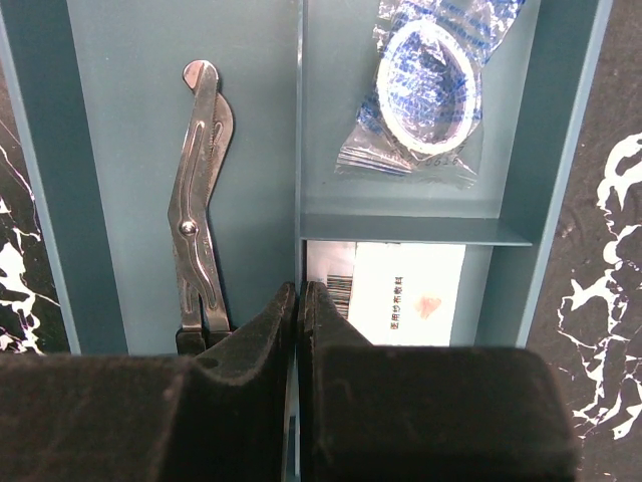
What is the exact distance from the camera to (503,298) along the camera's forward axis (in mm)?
145

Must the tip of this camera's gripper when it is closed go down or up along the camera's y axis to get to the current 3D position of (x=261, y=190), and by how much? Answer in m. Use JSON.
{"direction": "up", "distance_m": 0.036}

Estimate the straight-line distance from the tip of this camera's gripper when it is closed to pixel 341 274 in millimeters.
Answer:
17

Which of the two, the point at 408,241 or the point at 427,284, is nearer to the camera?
the point at 408,241

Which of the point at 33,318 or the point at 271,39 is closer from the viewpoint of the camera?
the point at 271,39

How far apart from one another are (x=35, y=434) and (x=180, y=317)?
13.8 centimetres

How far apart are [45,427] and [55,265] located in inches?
4.53

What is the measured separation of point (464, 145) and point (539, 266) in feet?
0.15

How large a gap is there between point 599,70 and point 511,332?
94mm

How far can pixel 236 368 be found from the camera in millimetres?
69

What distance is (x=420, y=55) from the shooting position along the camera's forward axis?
0.373ft

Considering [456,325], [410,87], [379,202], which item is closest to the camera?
[410,87]

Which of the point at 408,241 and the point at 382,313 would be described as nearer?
the point at 408,241

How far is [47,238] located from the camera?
121 millimetres

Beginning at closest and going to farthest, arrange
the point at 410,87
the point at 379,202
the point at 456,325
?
the point at 410,87, the point at 379,202, the point at 456,325

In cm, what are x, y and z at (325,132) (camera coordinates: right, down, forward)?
(0.1, -3.8, 13.4)

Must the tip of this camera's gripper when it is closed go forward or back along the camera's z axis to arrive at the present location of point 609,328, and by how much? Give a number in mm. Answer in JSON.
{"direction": "forward", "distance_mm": 19}

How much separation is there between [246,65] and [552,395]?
0.417ft

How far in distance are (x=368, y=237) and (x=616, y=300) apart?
116 millimetres

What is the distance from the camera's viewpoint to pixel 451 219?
0.14 meters

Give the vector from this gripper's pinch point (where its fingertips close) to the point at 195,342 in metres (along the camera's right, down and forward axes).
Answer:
(-0.042, 0.022, 0.008)

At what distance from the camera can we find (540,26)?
0.394 feet

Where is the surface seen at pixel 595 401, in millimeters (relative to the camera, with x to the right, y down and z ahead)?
(129, 74, 184)

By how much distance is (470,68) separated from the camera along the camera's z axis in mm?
112

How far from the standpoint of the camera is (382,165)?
13.1 cm

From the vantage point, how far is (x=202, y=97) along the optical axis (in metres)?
0.13

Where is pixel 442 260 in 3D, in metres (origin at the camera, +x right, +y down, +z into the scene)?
(0.046, 0.006, 0.151)
